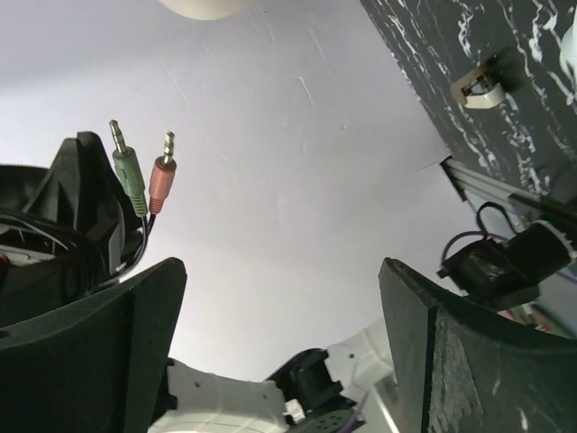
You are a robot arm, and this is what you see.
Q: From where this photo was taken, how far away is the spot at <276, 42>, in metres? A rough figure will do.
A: That's 0.68 m.
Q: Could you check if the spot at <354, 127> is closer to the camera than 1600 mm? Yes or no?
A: Yes
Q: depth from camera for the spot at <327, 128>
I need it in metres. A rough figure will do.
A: About 0.73 m from the camera.
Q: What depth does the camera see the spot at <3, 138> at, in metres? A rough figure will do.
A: It's roughly 0.71 m from the lens.
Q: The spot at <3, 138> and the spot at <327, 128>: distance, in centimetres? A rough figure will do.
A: Estimated: 59 cm.
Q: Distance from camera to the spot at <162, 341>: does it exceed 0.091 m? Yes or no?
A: Yes
